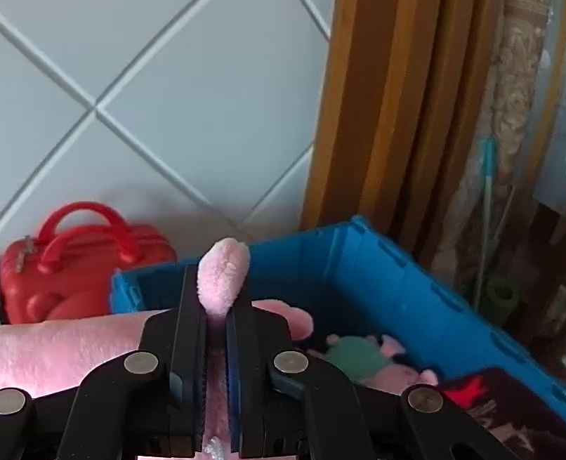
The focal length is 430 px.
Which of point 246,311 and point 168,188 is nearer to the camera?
point 246,311

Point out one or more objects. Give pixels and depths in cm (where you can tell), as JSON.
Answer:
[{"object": "crate", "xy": [366, 267], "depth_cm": 71.8}, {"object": "red case", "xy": [78, 267], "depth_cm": 62.6}, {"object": "plush", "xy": [57, 358]}]

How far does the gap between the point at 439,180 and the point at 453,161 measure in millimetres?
65

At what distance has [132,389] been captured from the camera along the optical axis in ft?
0.248

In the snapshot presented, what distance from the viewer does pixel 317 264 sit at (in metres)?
0.741

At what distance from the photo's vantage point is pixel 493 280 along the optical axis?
1479 millimetres

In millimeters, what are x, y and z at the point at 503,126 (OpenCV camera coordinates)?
(687, -286, 1182)

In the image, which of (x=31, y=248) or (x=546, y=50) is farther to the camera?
(x=546, y=50)

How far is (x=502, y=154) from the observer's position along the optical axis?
1.217 m

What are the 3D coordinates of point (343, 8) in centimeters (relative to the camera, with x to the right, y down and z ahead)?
(12.3, -40.4, 72.7)

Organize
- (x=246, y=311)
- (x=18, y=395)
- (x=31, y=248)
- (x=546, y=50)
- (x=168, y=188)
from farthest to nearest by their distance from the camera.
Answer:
1. (x=546, y=50)
2. (x=168, y=188)
3. (x=31, y=248)
4. (x=246, y=311)
5. (x=18, y=395)

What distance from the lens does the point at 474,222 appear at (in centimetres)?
131.5

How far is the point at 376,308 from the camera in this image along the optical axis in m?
0.705

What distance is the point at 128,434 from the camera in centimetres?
7.1

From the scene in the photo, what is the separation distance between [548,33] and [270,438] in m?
1.590

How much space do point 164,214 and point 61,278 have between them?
11.15 inches

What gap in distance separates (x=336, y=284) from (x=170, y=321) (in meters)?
0.685

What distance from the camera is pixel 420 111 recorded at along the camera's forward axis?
89.3cm
